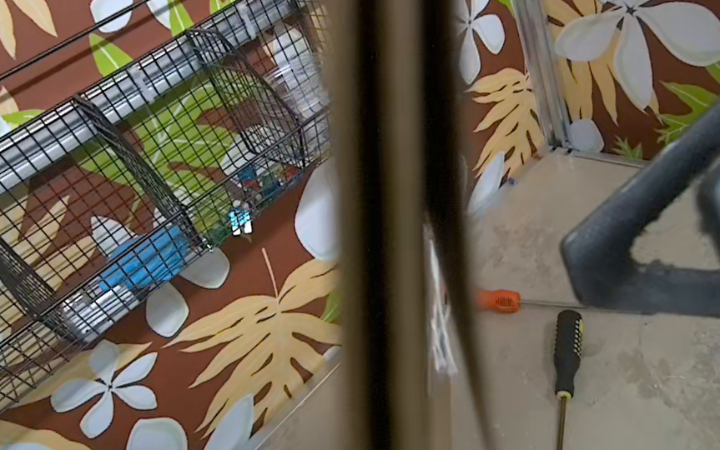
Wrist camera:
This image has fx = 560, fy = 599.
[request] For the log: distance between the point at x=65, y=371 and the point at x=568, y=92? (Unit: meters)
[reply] I'd say 0.771 m.
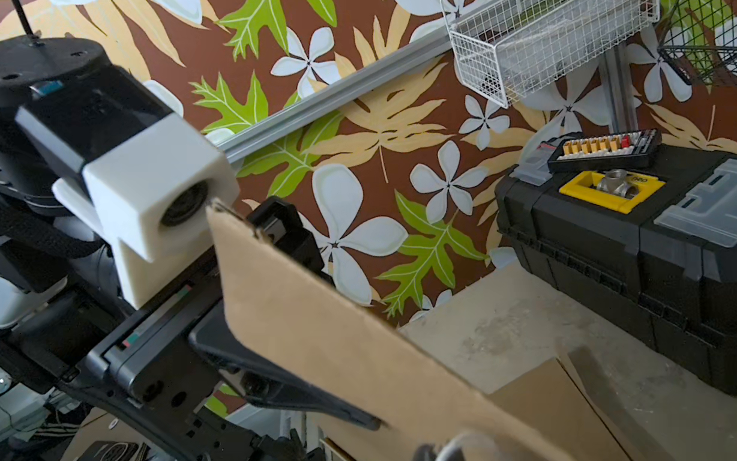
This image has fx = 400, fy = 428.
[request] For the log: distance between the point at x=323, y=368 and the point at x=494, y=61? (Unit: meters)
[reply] I'd say 0.487 m.
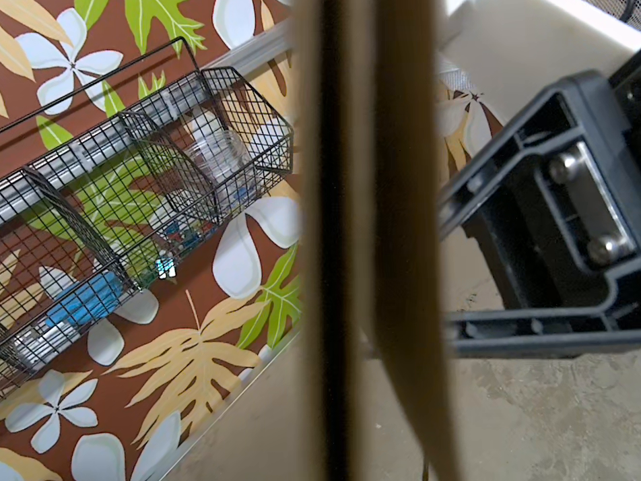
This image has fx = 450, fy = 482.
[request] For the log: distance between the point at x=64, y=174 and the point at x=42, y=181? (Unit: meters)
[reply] I'd say 0.025 m.
